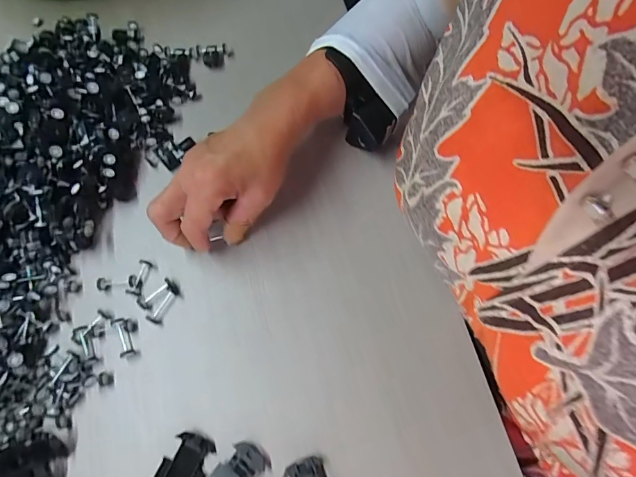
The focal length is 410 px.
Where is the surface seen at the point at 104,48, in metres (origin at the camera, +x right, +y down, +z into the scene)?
(-0.223, -0.199, 0.425)

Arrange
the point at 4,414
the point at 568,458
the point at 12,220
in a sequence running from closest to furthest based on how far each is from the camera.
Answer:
the point at 568,458 → the point at 4,414 → the point at 12,220

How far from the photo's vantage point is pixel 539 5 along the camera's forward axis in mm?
185

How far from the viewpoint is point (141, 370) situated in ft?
1.04

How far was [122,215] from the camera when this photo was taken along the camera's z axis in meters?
0.37

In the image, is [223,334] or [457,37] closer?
[457,37]

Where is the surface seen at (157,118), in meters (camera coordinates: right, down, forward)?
(-0.158, -0.118, 0.400)

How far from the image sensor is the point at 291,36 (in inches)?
39.63

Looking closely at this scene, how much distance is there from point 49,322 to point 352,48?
330mm

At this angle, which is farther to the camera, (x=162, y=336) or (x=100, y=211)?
(x=100, y=211)

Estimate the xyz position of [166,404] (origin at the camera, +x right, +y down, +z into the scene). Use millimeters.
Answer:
(-112, 123, 301)

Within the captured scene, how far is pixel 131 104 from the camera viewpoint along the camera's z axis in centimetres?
40.9

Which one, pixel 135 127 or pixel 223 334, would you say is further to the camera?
pixel 135 127

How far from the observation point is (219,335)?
330mm

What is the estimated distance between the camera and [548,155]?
0.18m

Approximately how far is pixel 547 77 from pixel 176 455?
31.6cm

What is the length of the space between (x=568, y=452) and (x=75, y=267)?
37.9 cm

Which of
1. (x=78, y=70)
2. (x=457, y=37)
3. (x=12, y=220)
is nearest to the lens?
(x=457, y=37)

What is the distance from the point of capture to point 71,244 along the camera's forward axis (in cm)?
34.5

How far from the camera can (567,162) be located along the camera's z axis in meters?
0.18

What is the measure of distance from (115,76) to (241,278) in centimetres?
24.4

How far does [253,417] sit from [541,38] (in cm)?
29.1

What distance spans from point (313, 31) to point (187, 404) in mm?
1090
